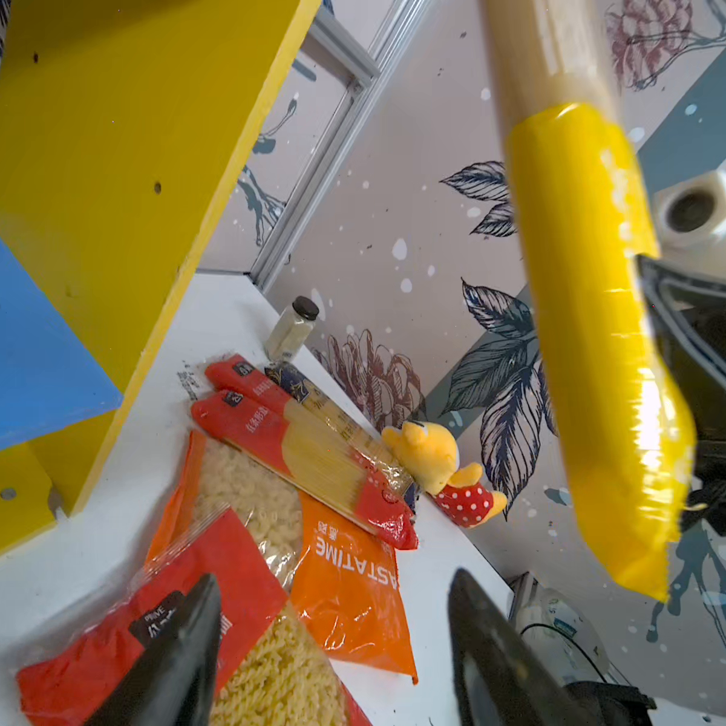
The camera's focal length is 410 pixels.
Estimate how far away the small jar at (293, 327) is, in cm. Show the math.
Actual span ≈ 12.0 cm
Edge pixels: (270, 364), (311, 300)
Span in pixels = √((311 − 270)² + (364 − 300)²) = 76 px
Depth = focal length × actual span / span in pixels = 410 × 12.0 / 76 = 64.7 cm
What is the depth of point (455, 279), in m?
0.679
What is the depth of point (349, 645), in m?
0.370
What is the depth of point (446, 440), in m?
0.617
